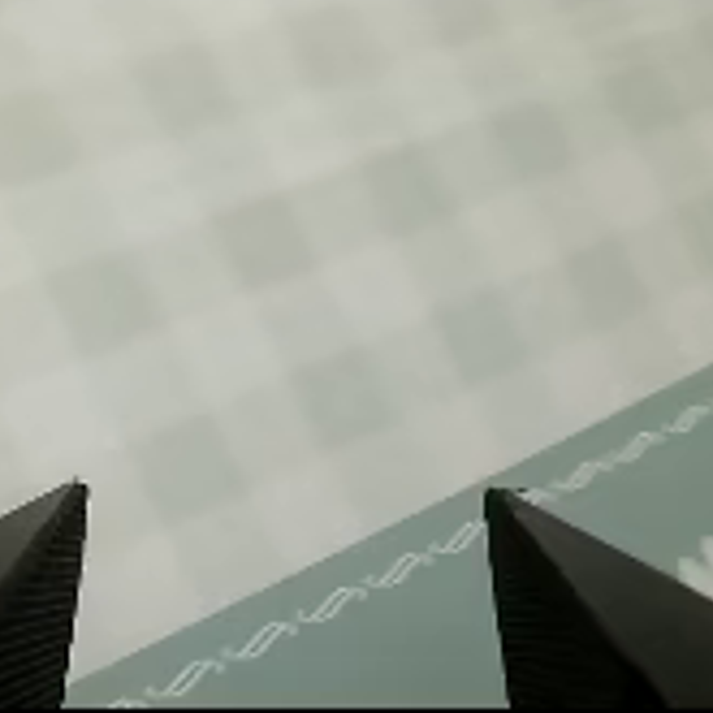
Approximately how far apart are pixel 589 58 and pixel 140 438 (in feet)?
0.990

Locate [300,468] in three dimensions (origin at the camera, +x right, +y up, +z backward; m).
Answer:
(-0.024, -0.048, -0.440)

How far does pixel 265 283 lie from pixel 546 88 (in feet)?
0.600

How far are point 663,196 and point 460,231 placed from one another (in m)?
0.118

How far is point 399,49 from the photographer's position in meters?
0.497

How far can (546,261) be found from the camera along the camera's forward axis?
1.652ft

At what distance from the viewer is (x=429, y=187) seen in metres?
0.489

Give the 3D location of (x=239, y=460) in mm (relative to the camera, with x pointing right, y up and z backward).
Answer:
(-49, -43, -431)

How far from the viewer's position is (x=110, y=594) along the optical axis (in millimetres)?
403

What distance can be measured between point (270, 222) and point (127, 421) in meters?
0.109

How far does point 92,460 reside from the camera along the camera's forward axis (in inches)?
16.15

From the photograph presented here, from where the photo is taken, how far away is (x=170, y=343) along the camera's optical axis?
0.431 m

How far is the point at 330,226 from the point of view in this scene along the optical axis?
467 millimetres

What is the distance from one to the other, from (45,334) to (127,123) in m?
0.100

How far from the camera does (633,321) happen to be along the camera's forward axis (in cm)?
51.4

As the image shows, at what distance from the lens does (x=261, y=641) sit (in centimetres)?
42.0

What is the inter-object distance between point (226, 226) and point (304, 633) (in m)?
0.176

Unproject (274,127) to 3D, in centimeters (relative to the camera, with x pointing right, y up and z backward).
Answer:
(-3.7, 10.3, -46.6)
